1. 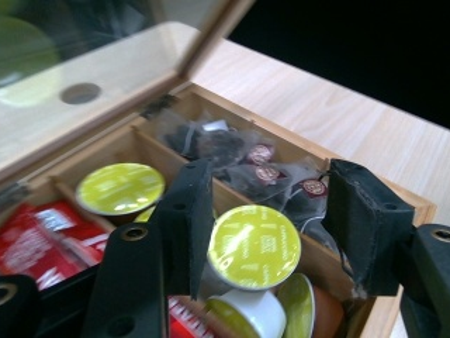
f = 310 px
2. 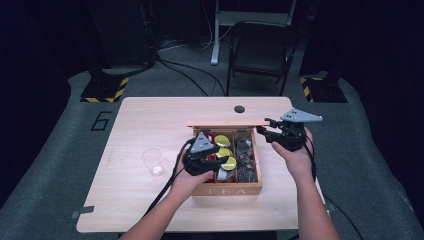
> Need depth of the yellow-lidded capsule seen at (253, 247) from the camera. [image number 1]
0.173 m
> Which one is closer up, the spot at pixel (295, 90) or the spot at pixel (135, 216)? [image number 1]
The spot at pixel (135, 216)
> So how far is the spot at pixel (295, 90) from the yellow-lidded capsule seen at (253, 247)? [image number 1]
0.307 m
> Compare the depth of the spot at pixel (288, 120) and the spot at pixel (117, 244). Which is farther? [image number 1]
The spot at pixel (288, 120)
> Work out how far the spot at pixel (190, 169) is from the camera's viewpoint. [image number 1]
0.098 m
